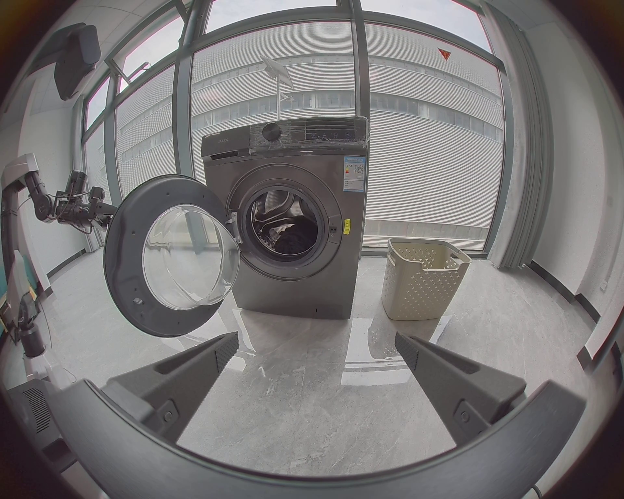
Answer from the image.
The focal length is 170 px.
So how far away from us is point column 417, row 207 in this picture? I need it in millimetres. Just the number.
1198
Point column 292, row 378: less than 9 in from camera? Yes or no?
no
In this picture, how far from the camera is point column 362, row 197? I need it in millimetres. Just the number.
519
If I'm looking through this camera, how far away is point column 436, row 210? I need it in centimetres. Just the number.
119.1
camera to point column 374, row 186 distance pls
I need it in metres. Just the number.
1.159
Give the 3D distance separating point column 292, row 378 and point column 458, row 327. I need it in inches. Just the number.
32.9
